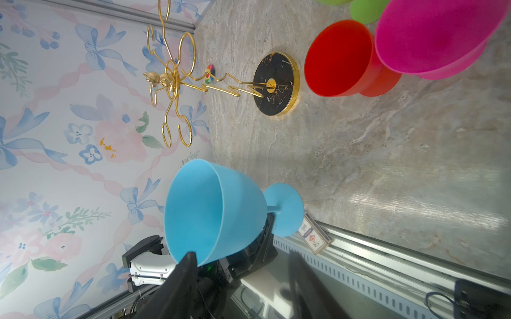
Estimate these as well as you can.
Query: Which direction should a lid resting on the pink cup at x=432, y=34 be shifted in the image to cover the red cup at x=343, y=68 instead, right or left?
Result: left
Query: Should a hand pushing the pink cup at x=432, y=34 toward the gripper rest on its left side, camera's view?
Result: no
